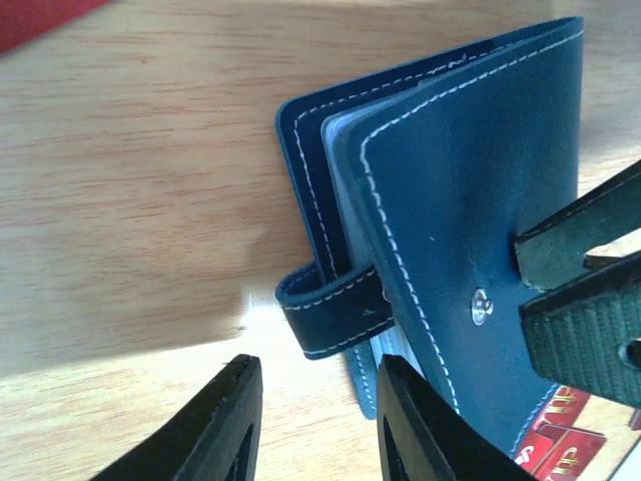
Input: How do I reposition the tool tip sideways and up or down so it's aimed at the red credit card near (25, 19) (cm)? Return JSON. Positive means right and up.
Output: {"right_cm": -5.3, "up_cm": 7.7}
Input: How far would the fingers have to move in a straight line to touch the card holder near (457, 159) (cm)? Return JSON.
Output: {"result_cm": 5.9}
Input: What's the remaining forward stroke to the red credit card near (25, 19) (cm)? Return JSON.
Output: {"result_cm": 0.8}
